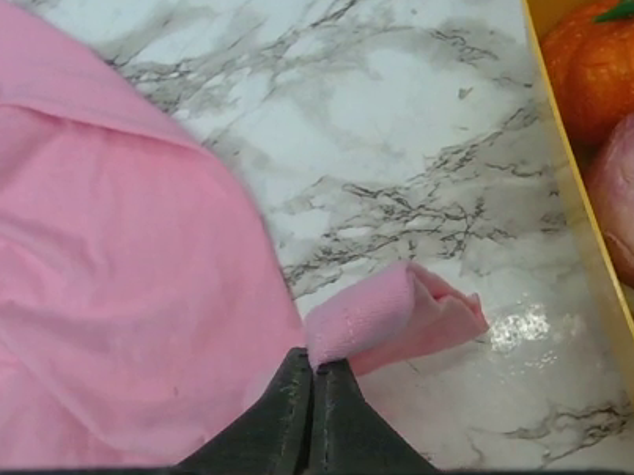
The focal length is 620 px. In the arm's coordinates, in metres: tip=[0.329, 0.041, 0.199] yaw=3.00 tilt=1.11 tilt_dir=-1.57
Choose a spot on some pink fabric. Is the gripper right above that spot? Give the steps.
Pink fabric: pixel (62, 291)
Spot straight below the gripper: (426, 394)
Gap right in the image: about -0.225 m
Gap up in the image: about 0.067 m
Image right, in the arm's axes = (cos(yaw), sin(yaw)) = (cos(3.00), sin(3.00)) = (-0.990, 0.141)
Image up, in the arm's axes = (-sin(yaw), cos(yaw)) = (-0.141, -0.990)
Move = gap right * image right + gap up * image up = -0.225 * (-0.990, 0.141) + 0.067 * (-0.141, -0.990) = (0.213, -0.098) m
Target = tip + move = (0.329, 0.041) + (0.213, -0.098) = (0.542, -0.057) m
Length of the move = sqrt(0.213^2 + (-0.098)^2) = 0.234 m
Lined up (within 0.02 m)? 0.234 >= 0.02, so no
